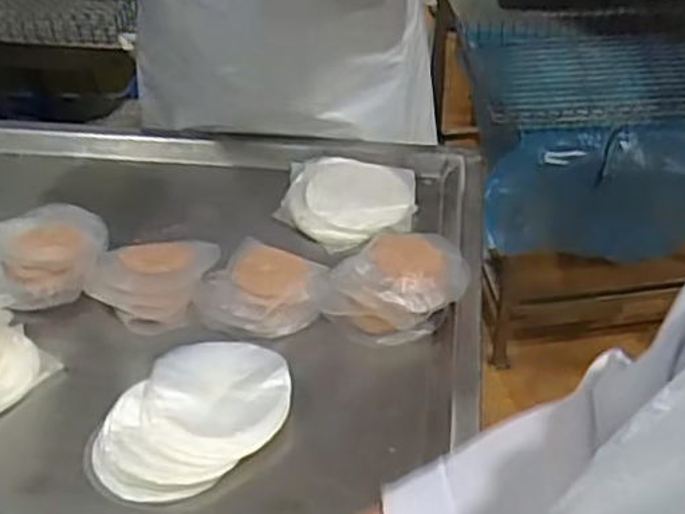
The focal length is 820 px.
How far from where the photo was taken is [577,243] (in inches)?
61.87

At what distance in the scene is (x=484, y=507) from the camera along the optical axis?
39.9cm

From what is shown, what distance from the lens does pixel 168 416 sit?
0.712 metres

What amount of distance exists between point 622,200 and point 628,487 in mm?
1378

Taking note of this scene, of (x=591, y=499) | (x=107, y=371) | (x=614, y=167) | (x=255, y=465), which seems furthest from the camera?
(x=614, y=167)

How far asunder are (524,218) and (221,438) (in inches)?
36.23

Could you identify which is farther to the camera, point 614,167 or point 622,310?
point 622,310

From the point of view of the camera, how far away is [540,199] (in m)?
1.470

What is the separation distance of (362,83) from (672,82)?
2.684 ft

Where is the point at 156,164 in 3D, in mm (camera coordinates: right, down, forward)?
(-244, -121, 1096)

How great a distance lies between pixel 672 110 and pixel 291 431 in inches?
44.58

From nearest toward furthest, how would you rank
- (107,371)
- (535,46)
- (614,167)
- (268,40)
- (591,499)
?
(591,499)
(107,371)
(268,40)
(614,167)
(535,46)

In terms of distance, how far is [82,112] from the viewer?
248.0 centimetres

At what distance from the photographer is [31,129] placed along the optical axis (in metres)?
1.156

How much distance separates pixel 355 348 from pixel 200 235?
9.74 inches

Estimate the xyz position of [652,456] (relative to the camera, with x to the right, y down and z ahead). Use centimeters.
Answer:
(9.0, 5.8, 23.0)

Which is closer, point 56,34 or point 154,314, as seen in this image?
point 154,314

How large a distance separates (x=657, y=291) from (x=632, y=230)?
28.6 centimetres

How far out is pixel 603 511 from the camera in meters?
0.228

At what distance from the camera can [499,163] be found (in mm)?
1446

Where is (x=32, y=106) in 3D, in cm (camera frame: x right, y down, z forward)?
(-87.6, -42.4, 239.7)

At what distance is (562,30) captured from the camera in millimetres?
1743

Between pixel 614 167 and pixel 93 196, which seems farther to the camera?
pixel 614 167
